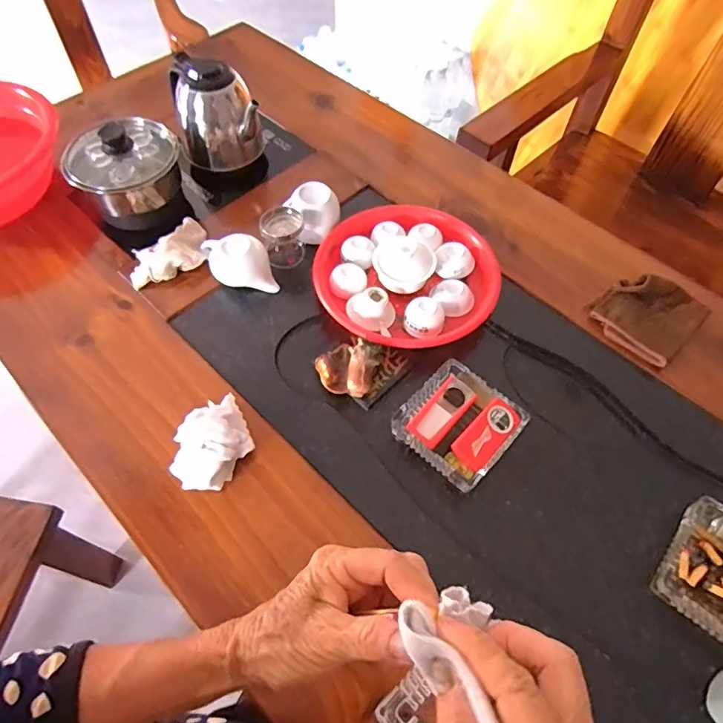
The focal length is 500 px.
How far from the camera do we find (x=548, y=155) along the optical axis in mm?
1429

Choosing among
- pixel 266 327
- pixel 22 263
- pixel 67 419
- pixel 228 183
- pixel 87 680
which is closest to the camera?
pixel 87 680

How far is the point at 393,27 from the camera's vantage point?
2.093 metres

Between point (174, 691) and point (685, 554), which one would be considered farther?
point (685, 554)

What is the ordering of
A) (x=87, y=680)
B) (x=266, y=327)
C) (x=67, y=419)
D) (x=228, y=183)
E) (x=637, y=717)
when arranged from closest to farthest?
1. (x=87, y=680)
2. (x=637, y=717)
3. (x=67, y=419)
4. (x=266, y=327)
5. (x=228, y=183)

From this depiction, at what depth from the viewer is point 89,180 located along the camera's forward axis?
2.550ft

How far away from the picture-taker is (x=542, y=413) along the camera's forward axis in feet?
2.096

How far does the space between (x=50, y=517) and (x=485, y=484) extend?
754 millimetres

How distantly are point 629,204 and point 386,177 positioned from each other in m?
0.880

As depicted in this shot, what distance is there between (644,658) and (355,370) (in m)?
0.420

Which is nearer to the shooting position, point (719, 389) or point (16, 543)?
point (719, 389)

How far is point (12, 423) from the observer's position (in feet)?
4.512

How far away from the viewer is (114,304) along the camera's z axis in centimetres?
70.6

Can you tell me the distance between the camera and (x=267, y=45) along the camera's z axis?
3.373 ft

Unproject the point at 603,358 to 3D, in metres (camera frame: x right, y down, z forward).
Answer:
(0.323, -0.003, 0.670)

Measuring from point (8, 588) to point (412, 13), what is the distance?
2326 millimetres

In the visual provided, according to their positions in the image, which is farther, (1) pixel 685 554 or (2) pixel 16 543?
(2) pixel 16 543

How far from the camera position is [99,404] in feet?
2.015

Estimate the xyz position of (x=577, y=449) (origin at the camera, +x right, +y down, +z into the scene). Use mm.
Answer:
(263, 107, 611)

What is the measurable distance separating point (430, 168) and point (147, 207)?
470 millimetres

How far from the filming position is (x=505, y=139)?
41.73 inches

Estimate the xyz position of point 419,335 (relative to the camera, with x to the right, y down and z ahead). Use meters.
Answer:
(0.076, -0.035, 0.664)

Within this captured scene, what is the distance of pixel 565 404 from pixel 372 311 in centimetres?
27.7
